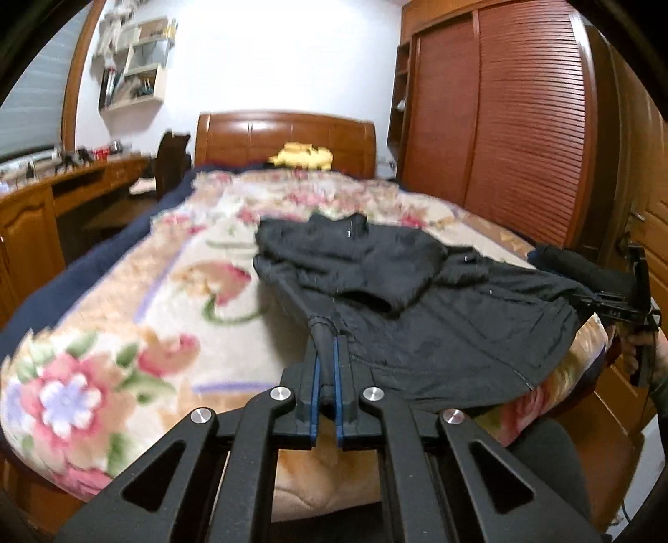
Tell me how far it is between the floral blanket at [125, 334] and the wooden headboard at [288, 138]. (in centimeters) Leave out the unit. 174.6
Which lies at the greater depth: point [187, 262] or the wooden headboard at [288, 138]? wooden headboard at [288, 138]
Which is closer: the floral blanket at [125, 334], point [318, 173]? floral blanket at [125, 334]
